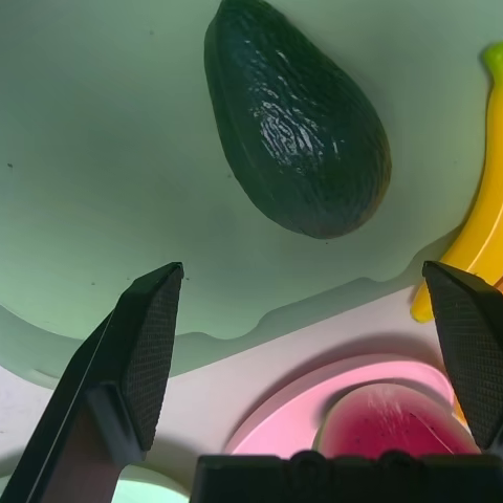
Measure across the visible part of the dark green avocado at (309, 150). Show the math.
Physical size ≈ 9.7 cm
Opposite edges: (212, 20), (364, 223)
Size in pixels = sqrt((364 - 212)^2 + (223 - 20)^2) = 254 px
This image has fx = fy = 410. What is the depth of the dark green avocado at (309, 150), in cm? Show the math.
Depth = focal length * physical size / size in pixels = 410 * 9.7 / 254 = 15.7 cm
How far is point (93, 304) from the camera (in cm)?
19.7
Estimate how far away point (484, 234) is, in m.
0.240
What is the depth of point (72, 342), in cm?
20.3
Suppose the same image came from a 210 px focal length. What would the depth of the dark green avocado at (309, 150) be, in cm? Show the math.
Depth = focal length * physical size / size in pixels = 210 * 9.7 / 254 = 8.0 cm
